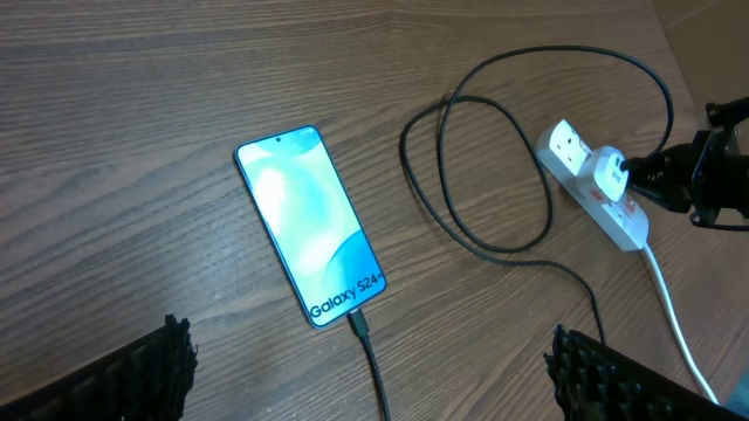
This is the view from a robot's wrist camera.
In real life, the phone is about 15 centimeters long.
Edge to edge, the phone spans 7 centimeters.
